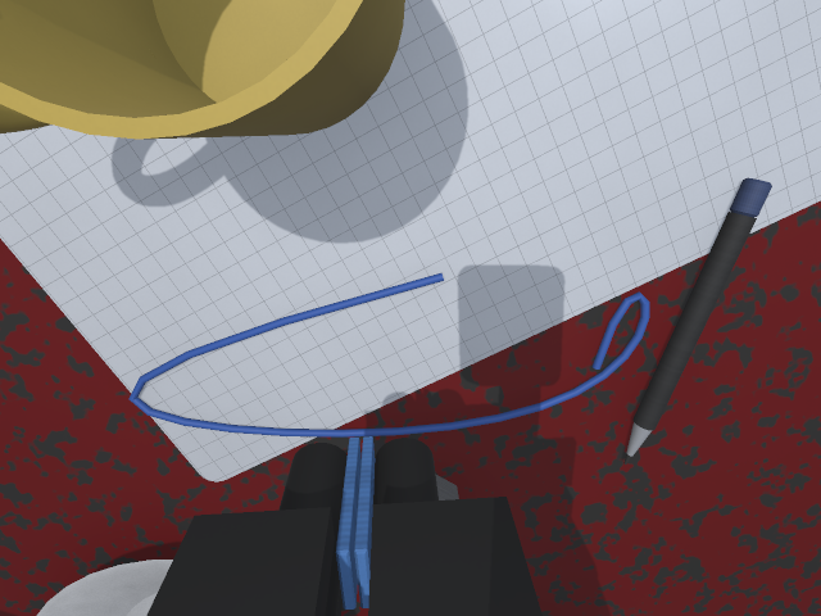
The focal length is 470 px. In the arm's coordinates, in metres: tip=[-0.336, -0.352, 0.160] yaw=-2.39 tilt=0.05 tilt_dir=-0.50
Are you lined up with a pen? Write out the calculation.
Pen: at (698, 308)
Spot straight below the gripper: (378, 317)
Offset right in the picture ≈ 0.127 m
Offset up in the picture ≈ 0.001 m
Picture right, in the arm's axes = (cos(yaw), sin(yaw)) = (cos(-2.39), sin(-2.39)) = (-0.731, -0.683)
Picture up, in the arm's axes = (-sin(yaw), cos(yaw)) = (0.683, -0.731)
Move = offset right × picture right + offset up × picture up = 0.127 × (-0.731, -0.683) + 0.001 × (0.683, -0.731) = (-0.092, -0.087) m
Target = tip + move = (-0.336, -0.352) + (-0.092, -0.087) = (-0.428, -0.439) m
Length of the move = √((-0.092)² + (-0.087)²) = 0.127 m
Lined up (within 0.02 m)? 0.127 ≥ 0.02, so no
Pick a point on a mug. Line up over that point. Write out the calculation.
Mug: at (191, 64)
Spot straight below the gripper: (378, 317)
Offset right in the picture ≈ -0.056 m
Offset up in the picture ≈ 0.094 m
Picture right, in the arm's axes = (cos(yaw), sin(yaw)) = (cos(-2.39), sin(-2.39)) = (-0.731, -0.683)
Picture up, in the arm's axes = (-sin(yaw), cos(yaw)) = (0.683, -0.731)
Move = offset right × picture right + offset up × picture up = -0.056 × (-0.731, -0.683) + 0.094 × (0.683, -0.731) = (0.105, -0.030) m
Target = tip + move = (-0.336, -0.352) + (0.105, -0.030) = (-0.231, -0.382) m
Length of the move = √(0.105² + (-0.030)²) = 0.109 m
Lined up to begin with (within 0.02 m)? 0.109 ≥ 0.02, so no
